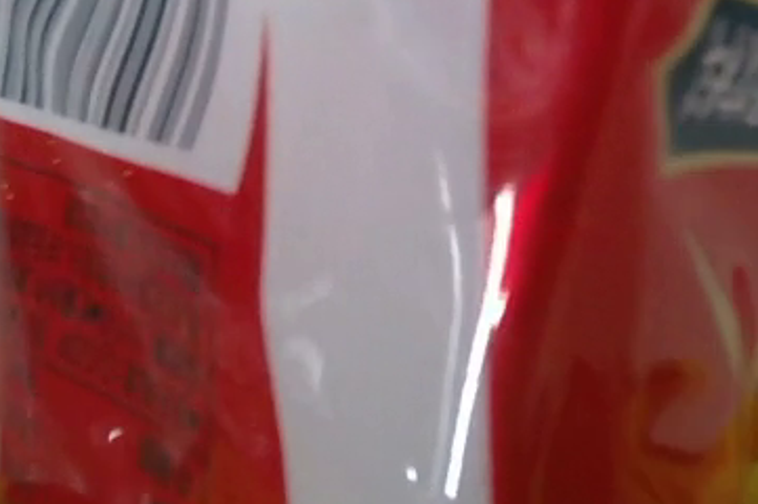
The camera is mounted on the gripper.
fingertips—the red-labelled bottle at x=456, y=198 distance in cm? Return JSON.
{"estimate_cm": 5.7}
